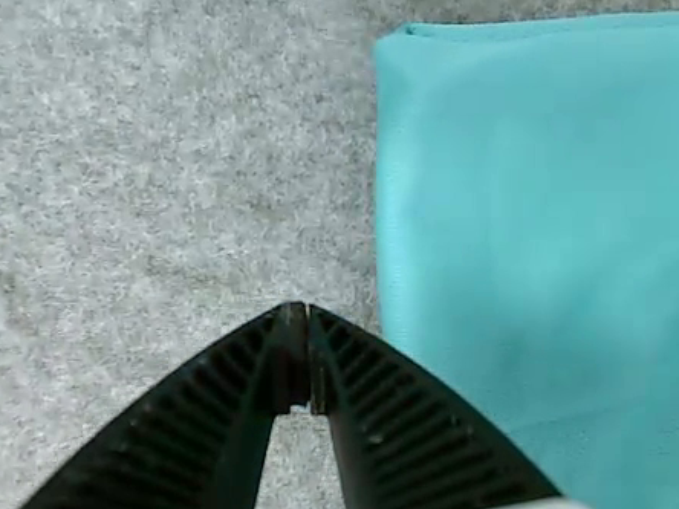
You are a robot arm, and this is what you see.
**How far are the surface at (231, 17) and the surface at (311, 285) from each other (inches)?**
Estimated: 3.0 inches.

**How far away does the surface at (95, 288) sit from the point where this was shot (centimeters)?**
19.9 centimeters or so.

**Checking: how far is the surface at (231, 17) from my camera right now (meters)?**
0.178 meters.

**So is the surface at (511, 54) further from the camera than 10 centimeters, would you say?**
Yes

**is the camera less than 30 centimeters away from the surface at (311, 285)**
Yes

